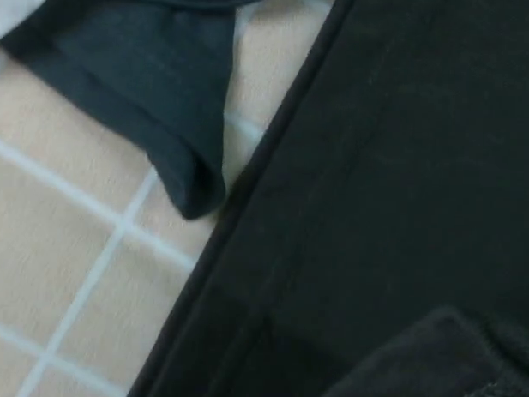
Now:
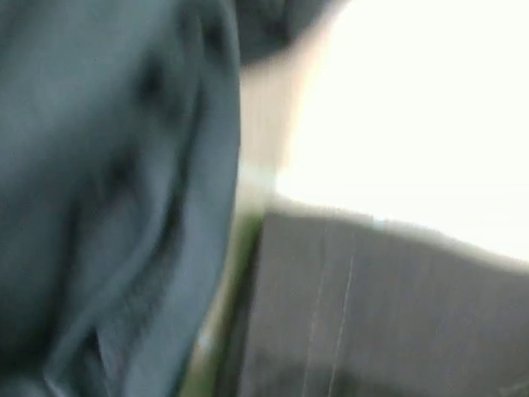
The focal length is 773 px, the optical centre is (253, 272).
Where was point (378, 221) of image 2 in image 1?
out of view
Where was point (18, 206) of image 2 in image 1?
out of view
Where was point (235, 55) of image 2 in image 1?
out of view
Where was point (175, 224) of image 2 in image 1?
out of view
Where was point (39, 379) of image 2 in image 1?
out of view
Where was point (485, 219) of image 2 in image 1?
out of view
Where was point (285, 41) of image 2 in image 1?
out of view
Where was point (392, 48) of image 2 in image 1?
out of view
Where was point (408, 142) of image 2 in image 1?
out of view
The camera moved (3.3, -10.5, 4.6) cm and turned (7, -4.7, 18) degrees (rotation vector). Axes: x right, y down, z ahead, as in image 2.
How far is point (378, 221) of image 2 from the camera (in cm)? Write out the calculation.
Match in image 1: out of view, so can't triangulate
Depth by eye: about 18.6 cm
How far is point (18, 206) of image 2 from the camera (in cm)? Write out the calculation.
Match in image 1: out of view, so can't triangulate
Depth by eye: about 13.9 cm
